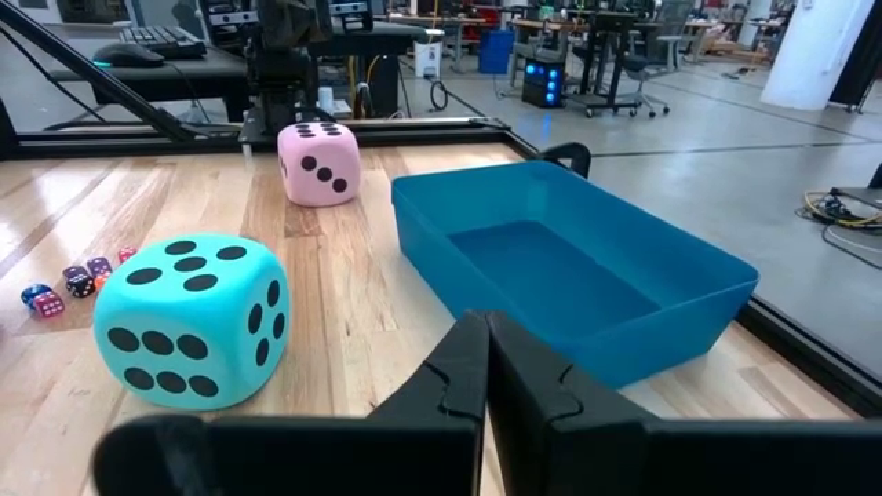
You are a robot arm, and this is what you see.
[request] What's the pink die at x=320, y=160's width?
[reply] Approximately 9 cm.
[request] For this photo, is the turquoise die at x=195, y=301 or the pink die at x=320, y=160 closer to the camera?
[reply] The turquoise die.
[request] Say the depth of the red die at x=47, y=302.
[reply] Approximately 33 cm.
